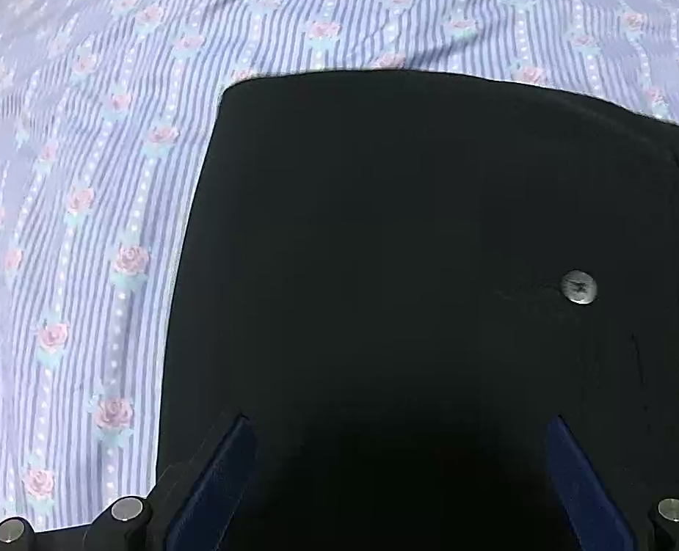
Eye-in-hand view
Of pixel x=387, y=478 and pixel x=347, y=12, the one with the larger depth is pixel x=347, y=12.
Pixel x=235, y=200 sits 0.230 m from the camera.
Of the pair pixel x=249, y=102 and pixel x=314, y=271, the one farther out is pixel x=249, y=102.
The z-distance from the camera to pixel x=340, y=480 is 0.193 m.
